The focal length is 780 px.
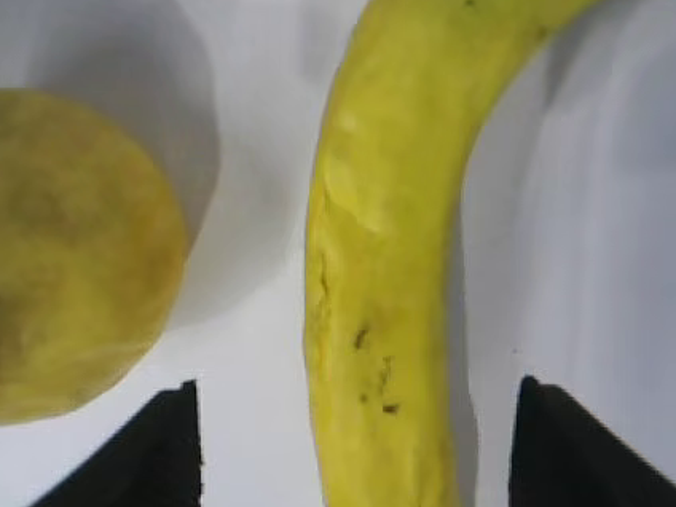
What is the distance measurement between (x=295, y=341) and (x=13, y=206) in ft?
0.269

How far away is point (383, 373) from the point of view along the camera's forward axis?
15.9cm

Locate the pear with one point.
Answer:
[5, 287]

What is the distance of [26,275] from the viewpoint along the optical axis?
144mm

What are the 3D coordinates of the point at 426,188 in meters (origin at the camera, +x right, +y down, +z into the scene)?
(0.017, -0.013, 0.151)

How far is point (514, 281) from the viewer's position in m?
0.188

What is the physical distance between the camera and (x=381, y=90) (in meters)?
0.147

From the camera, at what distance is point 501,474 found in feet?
0.658

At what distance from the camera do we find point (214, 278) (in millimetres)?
203

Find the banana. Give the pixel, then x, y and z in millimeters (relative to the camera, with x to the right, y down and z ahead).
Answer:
(383, 353), at (9, 20, 158)

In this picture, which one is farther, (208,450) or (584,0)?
(208,450)

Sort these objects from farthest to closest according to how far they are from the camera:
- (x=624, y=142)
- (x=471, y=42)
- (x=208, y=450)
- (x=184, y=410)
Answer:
(x=208, y=450) → (x=624, y=142) → (x=471, y=42) → (x=184, y=410)

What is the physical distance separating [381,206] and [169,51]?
7.3 centimetres

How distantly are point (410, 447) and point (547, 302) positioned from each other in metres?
0.051

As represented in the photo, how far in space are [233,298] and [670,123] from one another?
0.369ft

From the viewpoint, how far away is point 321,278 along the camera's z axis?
15.9 cm

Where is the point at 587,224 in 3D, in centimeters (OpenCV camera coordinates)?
(5.8, -0.7, 18.1)

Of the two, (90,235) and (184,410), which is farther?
(90,235)

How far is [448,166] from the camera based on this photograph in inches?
5.96
